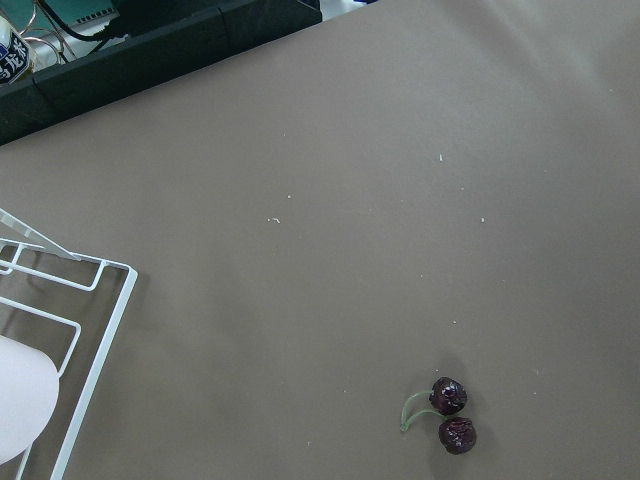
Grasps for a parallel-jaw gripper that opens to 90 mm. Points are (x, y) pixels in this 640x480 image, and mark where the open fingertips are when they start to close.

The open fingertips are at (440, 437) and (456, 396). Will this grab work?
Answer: No

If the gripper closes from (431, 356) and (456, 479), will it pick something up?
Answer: Yes

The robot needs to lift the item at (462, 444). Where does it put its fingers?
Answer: [[418, 419], [480, 410]]

